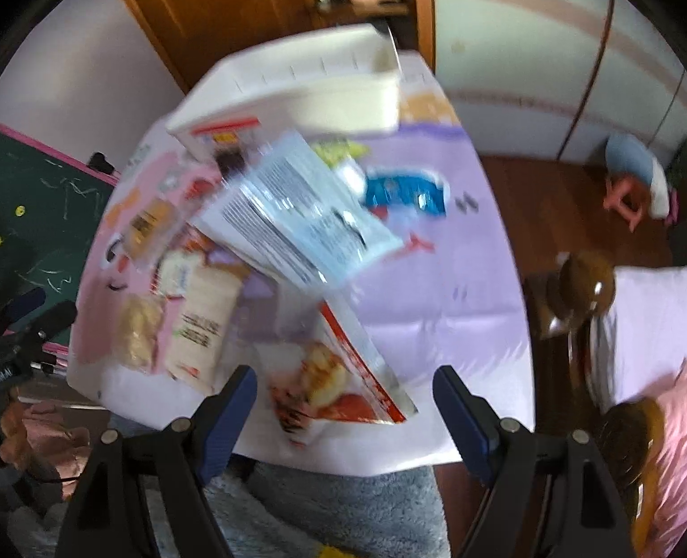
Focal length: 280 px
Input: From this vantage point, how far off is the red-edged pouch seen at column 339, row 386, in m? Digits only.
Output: 0.152
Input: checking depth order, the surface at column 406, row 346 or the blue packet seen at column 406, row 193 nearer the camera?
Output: surface at column 406, row 346
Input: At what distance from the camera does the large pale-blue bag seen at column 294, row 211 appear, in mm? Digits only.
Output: 218
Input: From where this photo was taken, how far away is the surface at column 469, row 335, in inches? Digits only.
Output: 7.9
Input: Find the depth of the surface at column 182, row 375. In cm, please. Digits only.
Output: 21.5
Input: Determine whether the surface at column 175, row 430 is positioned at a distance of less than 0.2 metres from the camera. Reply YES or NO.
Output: YES
